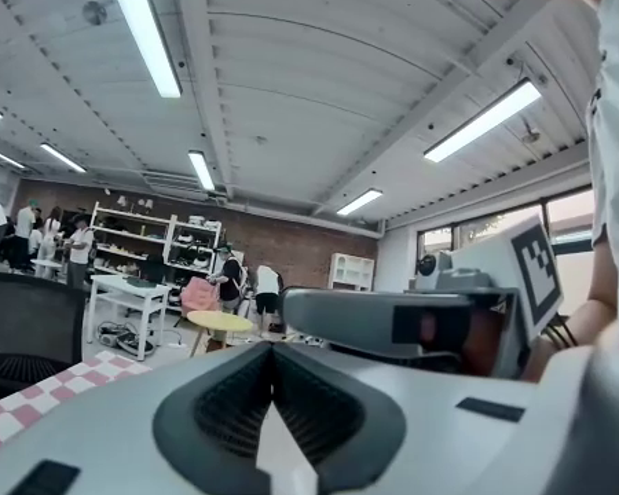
1. How far back from the lens is pixel x=304, y=270? Roughly is fine. Reply in plain English.
Roughly 4.7 metres.
2. Determine the distance from pixel x=304, y=270 to pixel x=96, y=219. Roughly is fine. Reply in plain English.
Approximately 4.9 metres.
3. If you stretched a string from pixel x=216, y=208 straight to pixel x=157, y=173, how long would it be? Roughly is fine. Reply in plain English.
roughly 1.5 metres
4. Tell me which of pixel x=312, y=264 and pixel x=88, y=118 sits nearer to the lens. Reply in plain English.
pixel x=88, y=118
5. In terms of depth, which comes first from the camera: pixel x=234, y=87 or pixel x=157, y=173? Reply in plain English.
Looks like pixel x=234, y=87.
6. Quick one: depth of pixel x=216, y=208? Roughly is fine. Reply in plain English.
Depth: 4.2 metres.
7. what is distance of pixel x=96, y=219 to the camera
Roughly is fine. Reply in plain English.
Approximately 3.0 metres.
8. So how far is pixel x=312, y=264 from pixel x=88, y=118? Roughly is fine. Reply in plain English.
Just about 5.0 metres.
